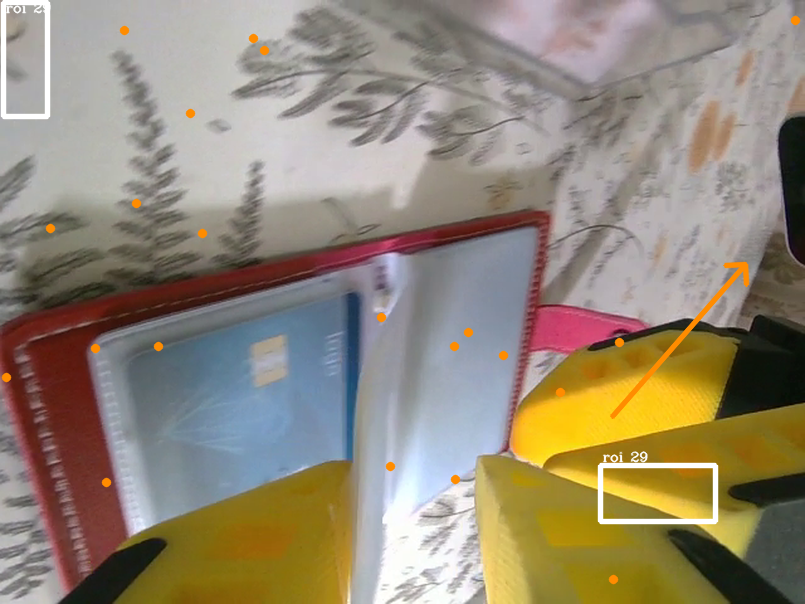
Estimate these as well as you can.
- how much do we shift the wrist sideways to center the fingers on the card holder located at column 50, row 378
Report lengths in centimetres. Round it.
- left 6 centimetres
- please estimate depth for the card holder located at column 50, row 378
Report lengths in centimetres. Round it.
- about 8 centimetres
